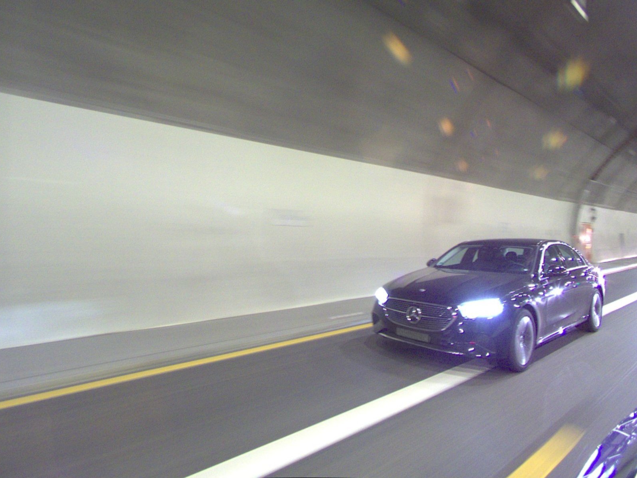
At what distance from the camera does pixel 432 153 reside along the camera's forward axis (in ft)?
34.5

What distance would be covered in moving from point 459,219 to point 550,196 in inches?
280

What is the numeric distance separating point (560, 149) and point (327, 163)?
37.2 feet

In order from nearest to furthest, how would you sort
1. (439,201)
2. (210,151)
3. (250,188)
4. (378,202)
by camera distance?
(210,151)
(250,188)
(378,202)
(439,201)

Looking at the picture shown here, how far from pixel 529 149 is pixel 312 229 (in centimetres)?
958

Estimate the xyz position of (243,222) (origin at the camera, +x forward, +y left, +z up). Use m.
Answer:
(7.12, 1.37, 0.30)

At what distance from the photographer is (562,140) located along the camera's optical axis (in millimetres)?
14523

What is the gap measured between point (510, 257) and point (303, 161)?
4.30m

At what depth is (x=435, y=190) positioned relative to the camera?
11.2 m

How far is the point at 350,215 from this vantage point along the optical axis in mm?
9026

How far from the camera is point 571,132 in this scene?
47.8ft

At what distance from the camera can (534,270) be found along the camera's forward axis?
529cm

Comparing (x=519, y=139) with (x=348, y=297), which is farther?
(x=519, y=139)

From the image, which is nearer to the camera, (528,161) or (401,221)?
(401,221)

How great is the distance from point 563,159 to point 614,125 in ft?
8.61

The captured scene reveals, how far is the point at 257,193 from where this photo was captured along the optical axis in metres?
7.34

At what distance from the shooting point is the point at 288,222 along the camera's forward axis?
7.79m

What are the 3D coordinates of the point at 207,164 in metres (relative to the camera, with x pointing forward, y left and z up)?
(6.57, 1.87, 1.20)

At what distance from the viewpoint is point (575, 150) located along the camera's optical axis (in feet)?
52.3

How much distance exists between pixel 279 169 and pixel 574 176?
15.8m

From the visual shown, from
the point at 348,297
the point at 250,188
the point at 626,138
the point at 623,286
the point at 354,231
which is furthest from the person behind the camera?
the point at 626,138

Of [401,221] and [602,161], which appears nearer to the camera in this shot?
[401,221]

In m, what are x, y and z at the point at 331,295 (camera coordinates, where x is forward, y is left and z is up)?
(8.20, -0.27, -1.13)
